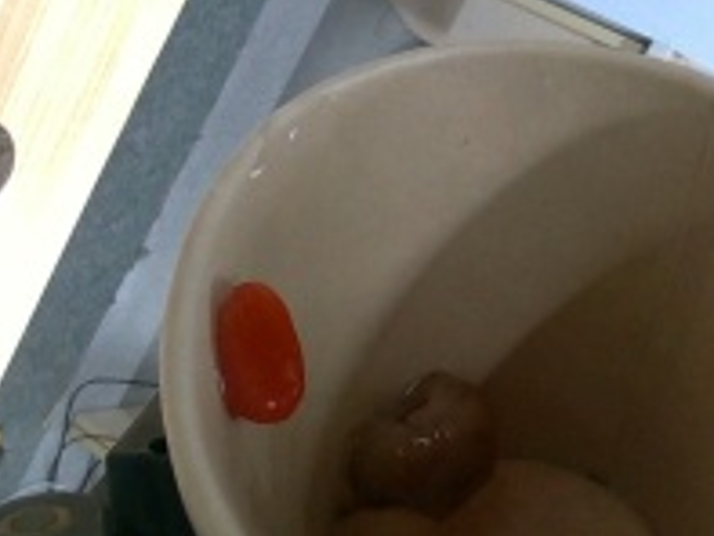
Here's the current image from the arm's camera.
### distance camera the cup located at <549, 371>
Around 141 millimetres

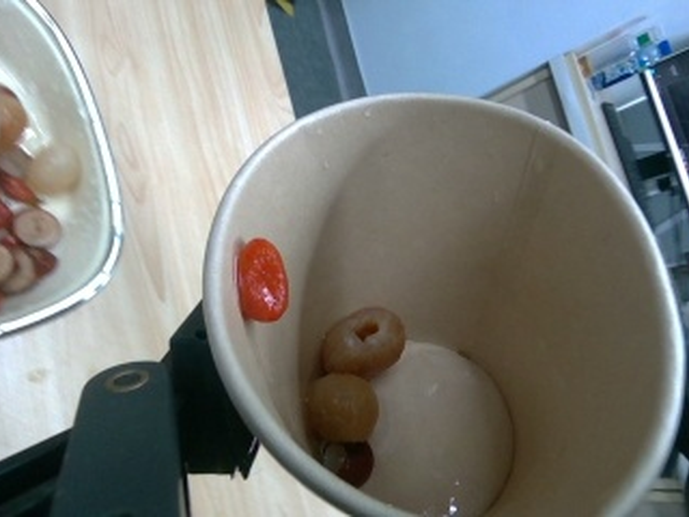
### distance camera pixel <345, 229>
Around 120 millimetres

